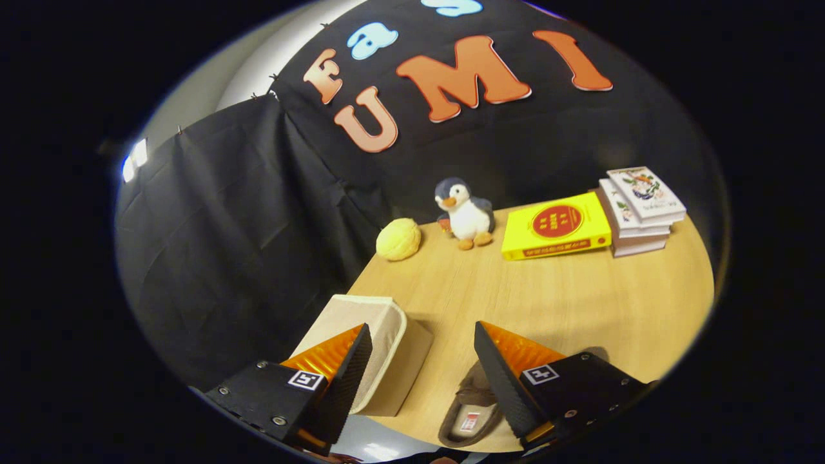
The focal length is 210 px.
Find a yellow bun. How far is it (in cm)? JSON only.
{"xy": [399, 237], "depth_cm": 70.0}
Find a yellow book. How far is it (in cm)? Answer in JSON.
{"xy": [559, 226], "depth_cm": 42.5}
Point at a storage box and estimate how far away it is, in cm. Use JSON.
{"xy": [402, 339], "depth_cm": 32.4}
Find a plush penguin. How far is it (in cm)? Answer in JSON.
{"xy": [468, 210], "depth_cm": 58.8}
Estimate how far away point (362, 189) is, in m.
1.123
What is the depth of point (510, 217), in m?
0.578
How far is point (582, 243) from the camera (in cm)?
36.0
